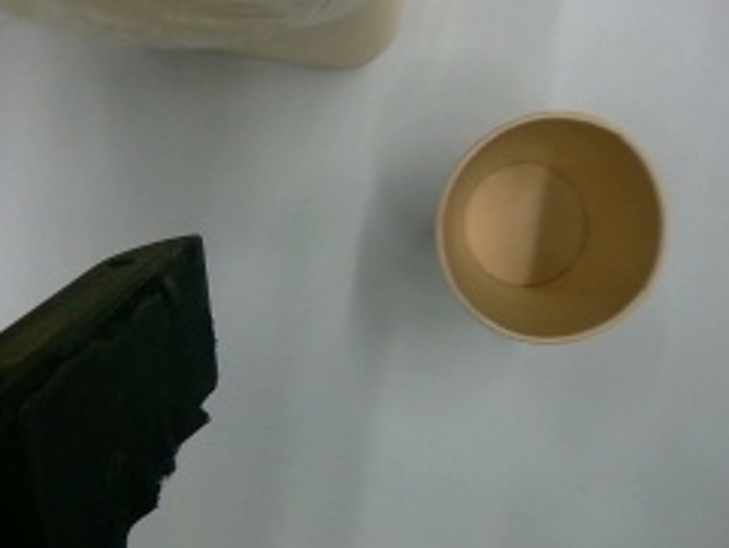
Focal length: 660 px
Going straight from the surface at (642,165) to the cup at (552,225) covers 8.3 centimetres.
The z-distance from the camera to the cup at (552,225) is 27.6 centimetres.
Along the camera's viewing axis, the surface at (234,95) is 28.9 centimetres out.
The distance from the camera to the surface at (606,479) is 28.7 centimetres.
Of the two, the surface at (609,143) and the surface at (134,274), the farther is the surface at (609,143).
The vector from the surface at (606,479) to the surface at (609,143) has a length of 16.1 centimetres.
